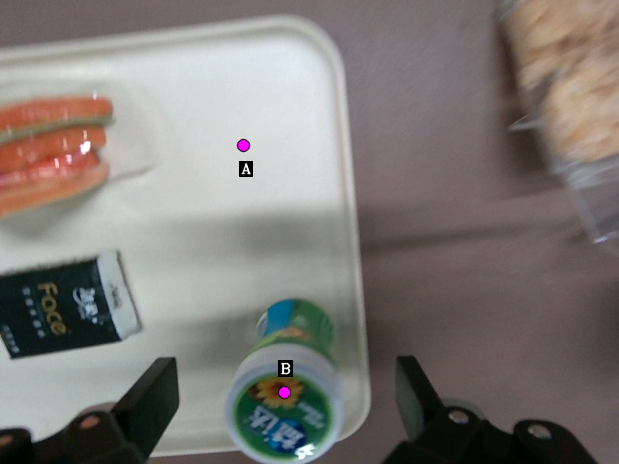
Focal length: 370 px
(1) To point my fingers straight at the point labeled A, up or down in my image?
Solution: Go up to aim at the point labeled A.
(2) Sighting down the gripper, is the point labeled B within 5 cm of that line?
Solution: Yes
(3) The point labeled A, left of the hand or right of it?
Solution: I'd say left.
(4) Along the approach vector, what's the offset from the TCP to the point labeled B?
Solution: 0.8 cm from the fingertips.
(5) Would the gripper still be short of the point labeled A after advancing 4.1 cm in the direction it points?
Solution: Yes
